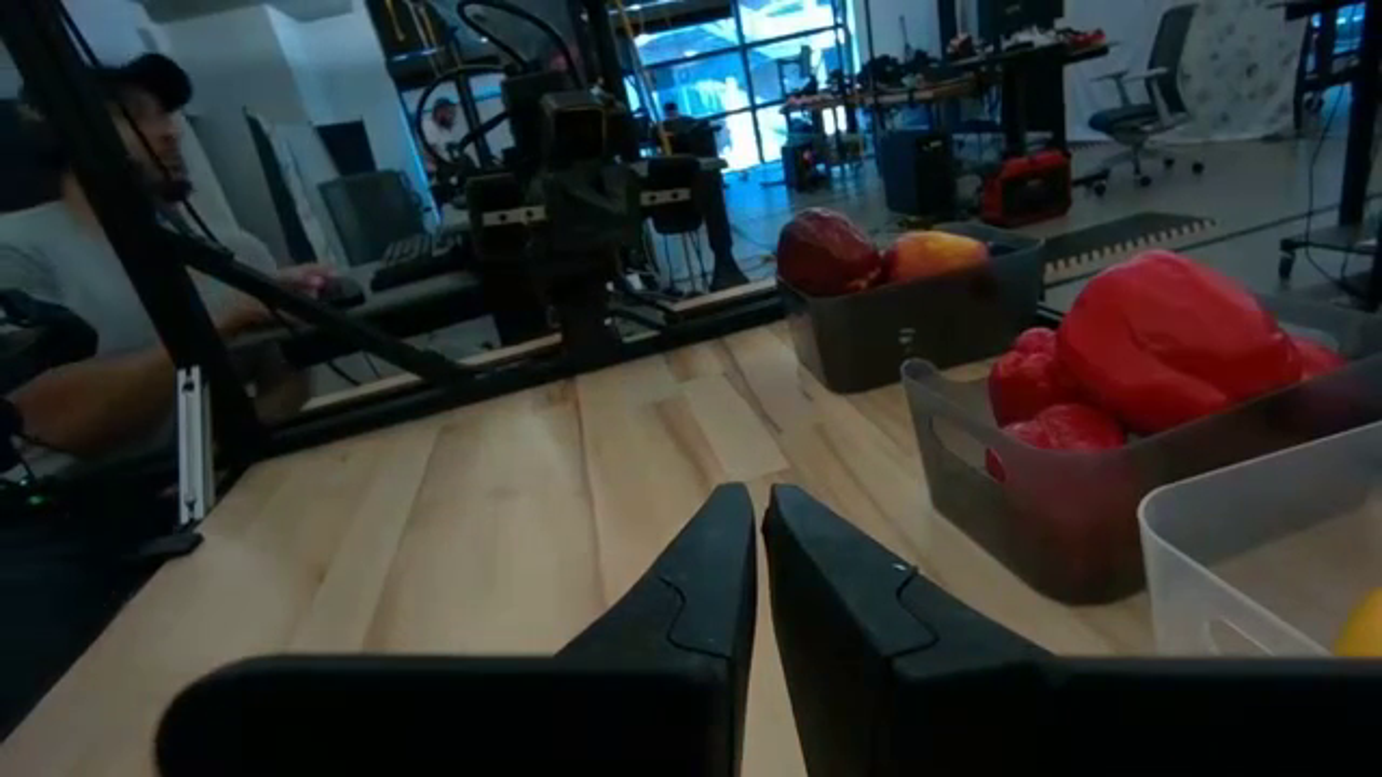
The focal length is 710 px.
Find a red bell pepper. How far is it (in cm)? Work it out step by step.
Location: (1173, 348)
Opposite edges: (1140, 257), (1201, 414)
Apparent span = √((1201 - 1140)² + (414 - 257)²) = 168 px
Physical span ≈ 7.2 cm
Distance = focal length × physical span / apparent span = 710 × 7.2 / 168 = 30.4 cm
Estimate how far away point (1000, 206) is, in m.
3.901
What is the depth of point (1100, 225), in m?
3.617
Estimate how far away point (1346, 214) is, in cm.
275.7
